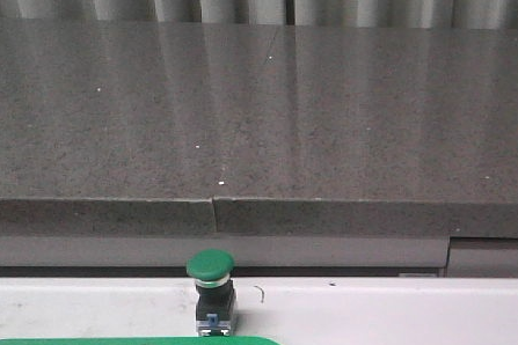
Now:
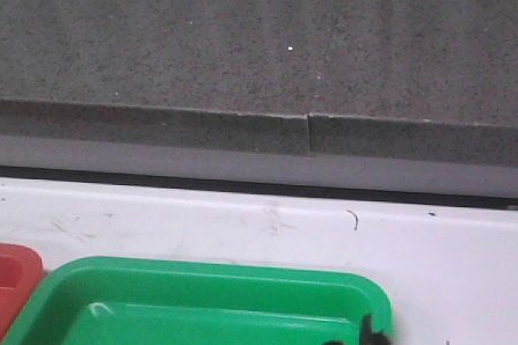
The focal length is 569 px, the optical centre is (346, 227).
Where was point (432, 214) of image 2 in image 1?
[333, 284]
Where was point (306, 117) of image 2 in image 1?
[211, 200]
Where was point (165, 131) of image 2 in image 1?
[77, 221]
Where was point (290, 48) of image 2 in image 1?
[197, 146]
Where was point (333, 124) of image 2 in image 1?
[235, 206]
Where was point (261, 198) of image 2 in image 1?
[172, 280]
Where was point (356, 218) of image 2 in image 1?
[262, 292]
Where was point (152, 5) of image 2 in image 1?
[68, 115]
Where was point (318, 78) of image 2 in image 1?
[222, 169]
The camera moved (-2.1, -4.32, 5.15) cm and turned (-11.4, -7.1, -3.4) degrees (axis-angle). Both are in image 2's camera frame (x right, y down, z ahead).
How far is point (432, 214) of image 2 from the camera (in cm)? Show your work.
Same point in image 1: (333, 284)
Lens distortion: small
With the camera's turn undone = (333, 284) rotated by (11.4, 7.1, 3.4) degrees = (404, 172)
Shift in y = 172 - 214 = -42 px
Pixels from centre = 172 - 227 = -55 px
Depth = (focal length * move down - pixels from centre * move ahead) / shift = (569 * (-4.32) - (-55) * 5.15) / (-42) = (-2458.08 - (-283.25)) / (-42) = -2174.83 / (-42) = 51.8 cm
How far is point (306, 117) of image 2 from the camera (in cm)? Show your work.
Same point in image 1: (211, 200)
Lens distortion: small
With the camera's turn undone = (211, 200) rotated by (11.4, 7.1, 3.4) degrees = (286, 80)
Shift in y = 80 - 117 = -37 px
Pixels from centre = 80 - 227 = -147 px
Depth = (focal length * move down - pixels from centre * move ahead) / shift = (569 * (-4.32) - (-147) * 5.15) / (-37) = (-2458.08 - (-757.05)) / (-37) = -1701.03 / (-37) = 46.0 cm
